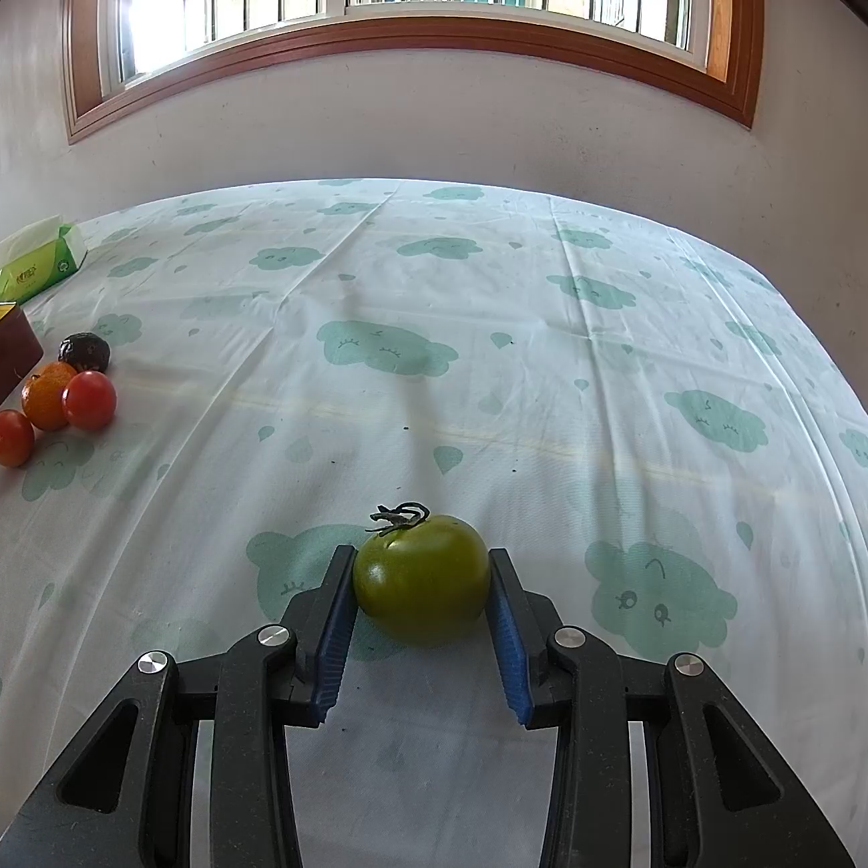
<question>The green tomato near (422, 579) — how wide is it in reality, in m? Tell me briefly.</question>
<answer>0.035m, roughly.</answer>
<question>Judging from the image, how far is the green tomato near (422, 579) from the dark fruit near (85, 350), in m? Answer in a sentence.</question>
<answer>I get 0.227m.</answer>
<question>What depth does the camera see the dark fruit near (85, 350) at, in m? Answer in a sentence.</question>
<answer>It's roughly 0.174m from the lens.</answer>
